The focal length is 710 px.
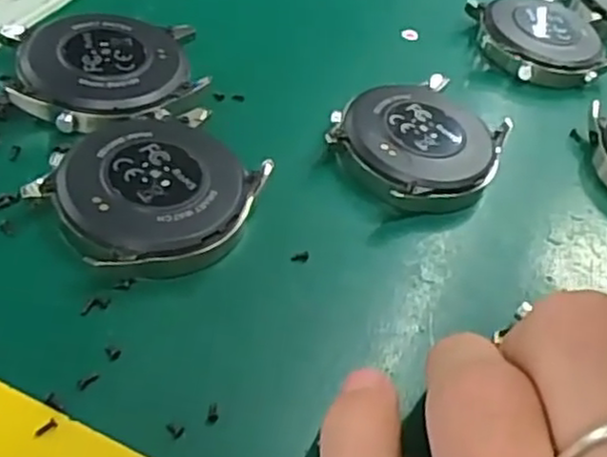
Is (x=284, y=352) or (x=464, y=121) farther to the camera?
(x=464, y=121)

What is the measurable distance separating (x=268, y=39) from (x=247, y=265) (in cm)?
10.1

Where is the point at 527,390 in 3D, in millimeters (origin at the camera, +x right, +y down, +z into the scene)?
(31, 23, 99)

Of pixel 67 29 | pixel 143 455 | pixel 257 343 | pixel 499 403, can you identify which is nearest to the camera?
pixel 499 403

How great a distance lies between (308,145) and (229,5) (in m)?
0.076

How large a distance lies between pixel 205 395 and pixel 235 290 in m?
0.028

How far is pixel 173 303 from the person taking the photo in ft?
0.522

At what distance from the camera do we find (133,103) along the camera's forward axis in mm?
189

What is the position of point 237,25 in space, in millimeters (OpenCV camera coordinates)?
(-22, -69, 240)

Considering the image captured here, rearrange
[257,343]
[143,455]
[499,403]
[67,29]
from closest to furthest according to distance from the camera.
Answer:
1. [499,403]
2. [143,455]
3. [257,343]
4. [67,29]

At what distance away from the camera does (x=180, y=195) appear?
0.546 feet

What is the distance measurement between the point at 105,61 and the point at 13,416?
10.0cm

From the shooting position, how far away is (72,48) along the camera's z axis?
196 millimetres

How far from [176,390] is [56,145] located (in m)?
0.078

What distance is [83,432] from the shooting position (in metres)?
0.136

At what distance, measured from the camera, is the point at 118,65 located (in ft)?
0.637

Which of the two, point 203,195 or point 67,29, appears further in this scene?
point 67,29

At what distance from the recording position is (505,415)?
96 millimetres

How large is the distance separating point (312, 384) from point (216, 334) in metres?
0.023

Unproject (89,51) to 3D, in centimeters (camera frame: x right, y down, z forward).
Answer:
(-5.9, -4.8, 19.6)

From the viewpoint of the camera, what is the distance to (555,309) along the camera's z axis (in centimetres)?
10.2

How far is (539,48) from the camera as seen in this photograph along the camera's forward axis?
9.57 inches

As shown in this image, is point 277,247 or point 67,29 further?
point 67,29
